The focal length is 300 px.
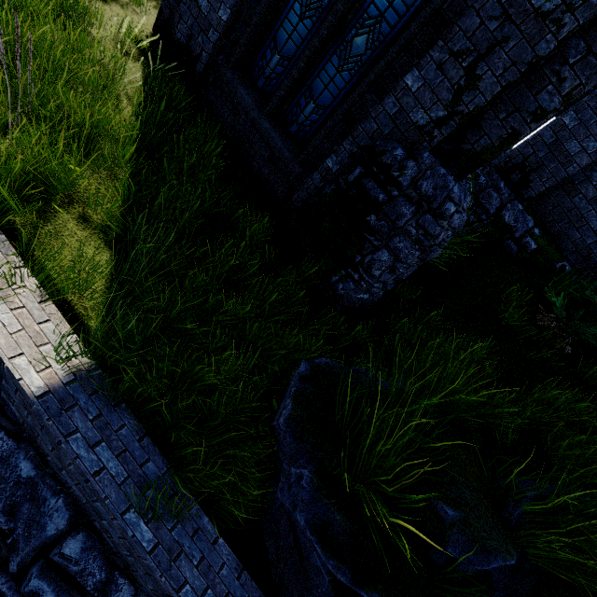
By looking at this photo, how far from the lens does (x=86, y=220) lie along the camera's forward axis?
11.1ft

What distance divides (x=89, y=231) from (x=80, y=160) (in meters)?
0.98

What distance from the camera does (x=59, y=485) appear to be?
114 inches

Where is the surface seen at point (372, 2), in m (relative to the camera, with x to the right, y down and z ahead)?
(1.03, -4.10, 4.13)

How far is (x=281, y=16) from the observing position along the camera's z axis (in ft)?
15.6

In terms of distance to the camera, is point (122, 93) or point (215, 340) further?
point (122, 93)

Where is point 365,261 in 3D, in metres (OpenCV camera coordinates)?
(1.07, -0.59, 4.78)

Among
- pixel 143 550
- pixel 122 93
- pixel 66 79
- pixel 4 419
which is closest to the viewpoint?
pixel 143 550

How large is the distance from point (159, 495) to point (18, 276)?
2.25m

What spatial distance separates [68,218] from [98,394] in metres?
1.98

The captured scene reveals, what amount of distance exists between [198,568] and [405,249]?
4333 millimetres

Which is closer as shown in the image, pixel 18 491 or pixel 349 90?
pixel 18 491

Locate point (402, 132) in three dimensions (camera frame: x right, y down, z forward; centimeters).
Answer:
(147, -234, 422)

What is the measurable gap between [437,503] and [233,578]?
6.20 ft

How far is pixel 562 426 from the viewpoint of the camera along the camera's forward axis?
3.97 meters

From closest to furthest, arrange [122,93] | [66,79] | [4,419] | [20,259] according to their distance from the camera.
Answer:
[20,259], [4,419], [66,79], [122,93]

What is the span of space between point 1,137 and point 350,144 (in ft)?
14.0

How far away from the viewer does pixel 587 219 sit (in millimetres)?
5953

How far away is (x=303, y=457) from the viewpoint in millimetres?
2281

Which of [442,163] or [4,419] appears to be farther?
[442,163]

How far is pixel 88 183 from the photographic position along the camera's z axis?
354cm

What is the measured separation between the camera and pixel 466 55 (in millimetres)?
3611

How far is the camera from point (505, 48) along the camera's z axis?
343 cm
